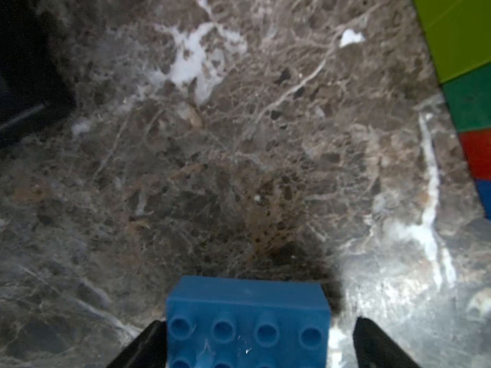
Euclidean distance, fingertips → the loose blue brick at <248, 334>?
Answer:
1.2 cm.
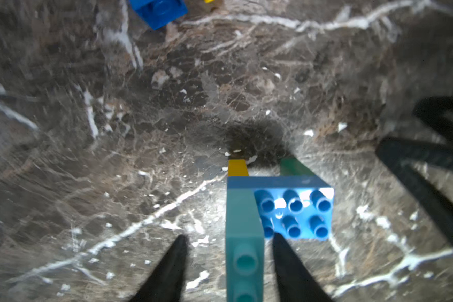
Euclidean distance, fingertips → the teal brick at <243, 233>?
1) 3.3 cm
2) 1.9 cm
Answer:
1
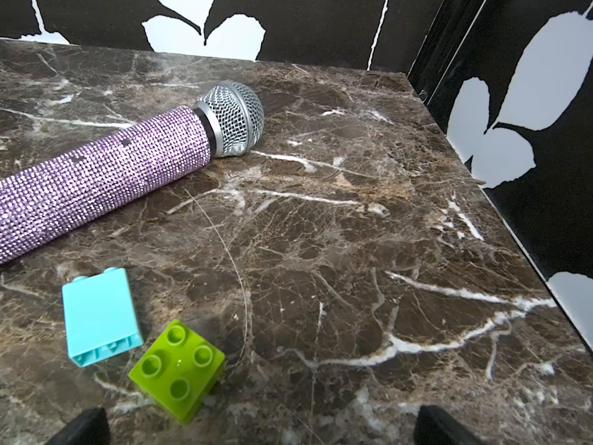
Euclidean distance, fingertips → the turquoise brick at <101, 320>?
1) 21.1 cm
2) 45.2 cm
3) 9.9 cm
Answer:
3
